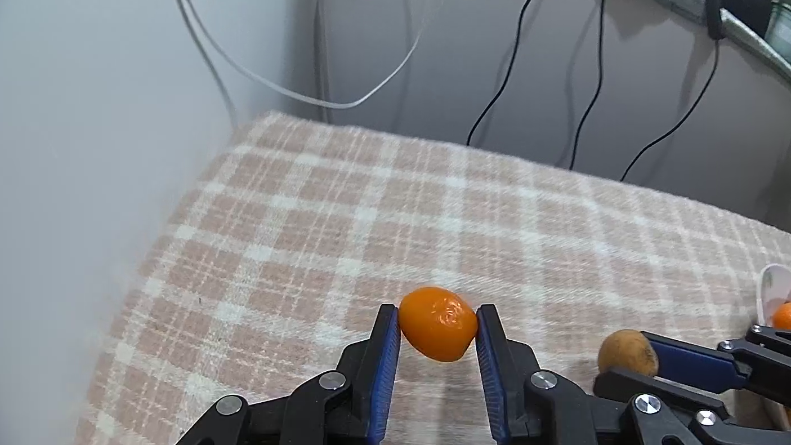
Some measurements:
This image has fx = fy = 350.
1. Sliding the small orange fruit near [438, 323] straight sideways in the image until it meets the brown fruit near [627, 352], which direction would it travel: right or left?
Right.
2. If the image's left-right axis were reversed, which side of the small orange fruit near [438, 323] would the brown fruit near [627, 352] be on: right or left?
Left.
